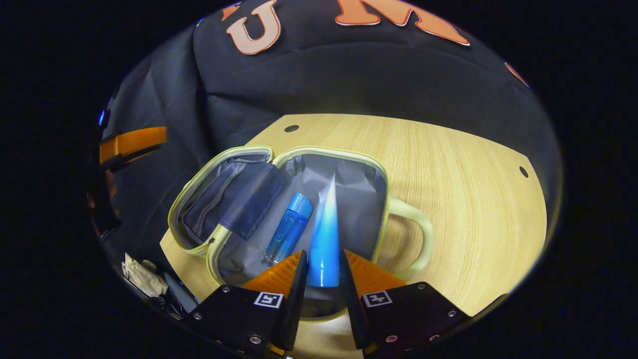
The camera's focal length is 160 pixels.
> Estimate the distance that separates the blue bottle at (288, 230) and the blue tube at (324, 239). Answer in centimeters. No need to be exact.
Estimated: 10 cm.
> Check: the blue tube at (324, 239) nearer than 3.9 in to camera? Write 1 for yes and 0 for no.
0
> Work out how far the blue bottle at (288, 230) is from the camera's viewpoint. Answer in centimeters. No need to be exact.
About 23 cm.
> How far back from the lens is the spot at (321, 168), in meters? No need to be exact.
Depth: 0.31 m.
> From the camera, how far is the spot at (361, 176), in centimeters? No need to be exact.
It's about 28 cm away.
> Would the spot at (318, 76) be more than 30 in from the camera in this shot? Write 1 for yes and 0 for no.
0
